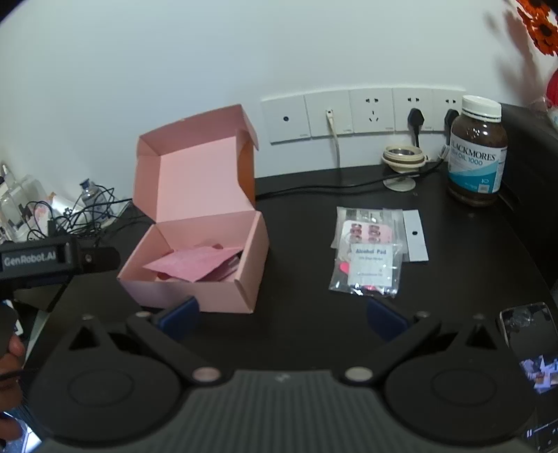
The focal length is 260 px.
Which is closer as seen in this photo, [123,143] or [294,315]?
[294,315]

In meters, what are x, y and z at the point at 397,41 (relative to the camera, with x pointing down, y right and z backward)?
(-0.363, 0.213, -0.338)

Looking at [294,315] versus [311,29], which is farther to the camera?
[311,29]

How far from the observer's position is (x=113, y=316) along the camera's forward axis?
0.307m

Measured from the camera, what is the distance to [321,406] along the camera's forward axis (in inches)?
1.78

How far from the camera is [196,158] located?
0.353m

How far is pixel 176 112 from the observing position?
1.585ft

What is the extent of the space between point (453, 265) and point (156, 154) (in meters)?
0.455

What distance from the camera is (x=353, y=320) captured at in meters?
0.244

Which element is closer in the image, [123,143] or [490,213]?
[490,213]

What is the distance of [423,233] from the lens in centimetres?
30.8

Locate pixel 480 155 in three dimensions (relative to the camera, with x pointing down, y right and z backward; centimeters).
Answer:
(-11.6, 28.0, -27.0)

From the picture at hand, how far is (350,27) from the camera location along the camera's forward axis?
33.8 centimetres

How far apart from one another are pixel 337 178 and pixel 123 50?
570 millimetres

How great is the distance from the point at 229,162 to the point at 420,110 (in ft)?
1.210

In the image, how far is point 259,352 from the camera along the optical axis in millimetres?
237

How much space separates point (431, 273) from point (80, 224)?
839mm

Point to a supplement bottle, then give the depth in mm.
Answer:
[477, 153], 272 mm
